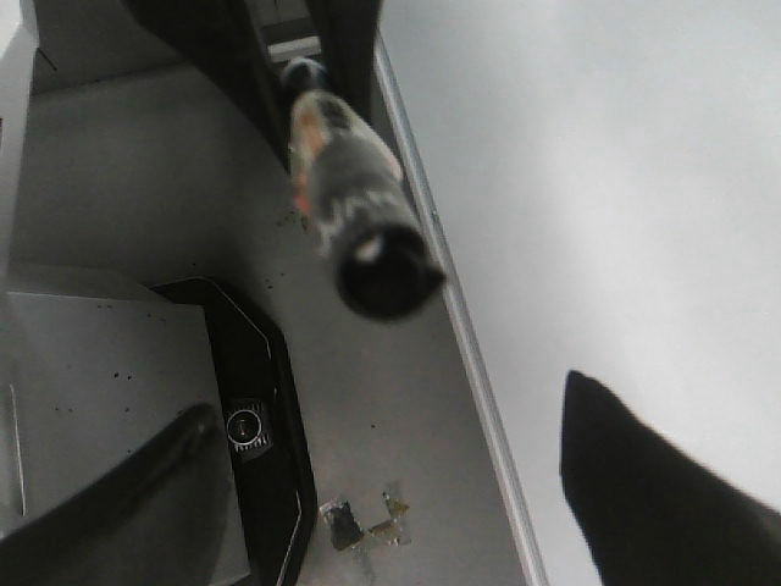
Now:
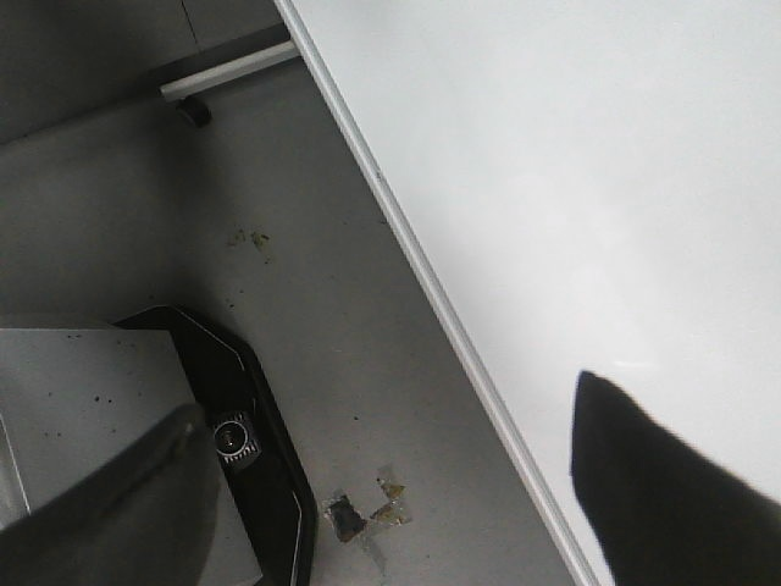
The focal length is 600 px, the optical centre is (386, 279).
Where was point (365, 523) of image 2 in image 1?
[362, 535]
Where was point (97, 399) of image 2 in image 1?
[116, 375]
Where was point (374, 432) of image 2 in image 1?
[388, 444]
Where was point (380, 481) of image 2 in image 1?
[385, 496]
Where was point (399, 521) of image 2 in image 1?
[397, 541]
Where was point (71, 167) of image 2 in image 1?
[138, 119]
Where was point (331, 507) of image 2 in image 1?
[331, 511]
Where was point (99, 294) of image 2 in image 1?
[143, 252]
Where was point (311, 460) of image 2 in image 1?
[320, 460]
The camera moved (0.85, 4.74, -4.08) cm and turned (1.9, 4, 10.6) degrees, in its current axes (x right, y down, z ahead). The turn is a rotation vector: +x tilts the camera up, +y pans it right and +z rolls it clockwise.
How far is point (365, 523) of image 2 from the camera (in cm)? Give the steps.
Same point in image 1: (362, 535)
Lens distortion: small
Without the rotation = (362, 535) rotated by (-1.9, -4, -10.6) degrees = (370, 563)
Shift in y = 563 - 523 = 40 px
Pixels from centre = 563 - 279 = 284 px
Depth = (focal length × move down - pixels from centre × move ahead) / shift = (600 × 4.74 - 284 × (-4.08)) / 40 = (2844 - (-1158.72)) / 40 = 4002.72 / 40 = 100.1 cm
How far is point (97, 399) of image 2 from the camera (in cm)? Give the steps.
Same point in image 1: (116, 375)
Lens distortion: small
Without the rotation = (116, 375) rotated by (-1.9, -4, -10.6) degrees = (87, 453)
Shift in y = 453 - 399 = 54 px
Pixels from centre = 453 - 279 = 174 px
Depth = (focal length × move down - pixels from centre × move ahead) / shift = (600 × 4.74 - 174 × (-4.08)) / 54 = (2844 - (-709.92)) / 54 = 3553.92 / 54 = 65.8 cm
